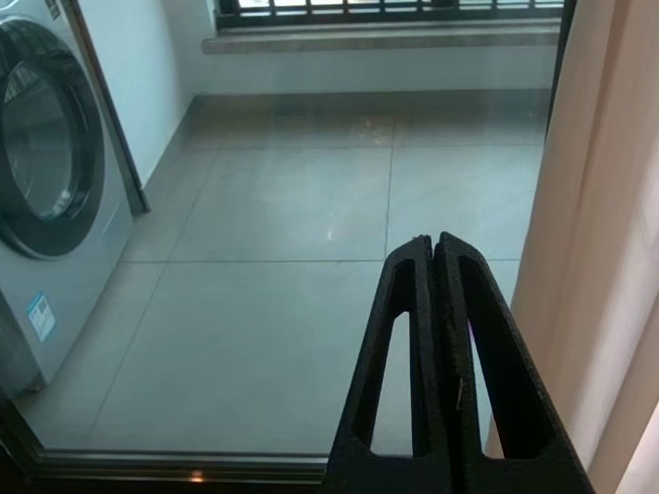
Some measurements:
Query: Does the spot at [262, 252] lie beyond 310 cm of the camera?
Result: Nope
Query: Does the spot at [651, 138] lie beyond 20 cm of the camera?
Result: Yep
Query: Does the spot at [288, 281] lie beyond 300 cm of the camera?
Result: Nope
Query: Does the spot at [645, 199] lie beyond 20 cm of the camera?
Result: Yep
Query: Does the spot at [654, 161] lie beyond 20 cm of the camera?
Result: Yep
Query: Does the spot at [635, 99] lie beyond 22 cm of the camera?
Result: Yep
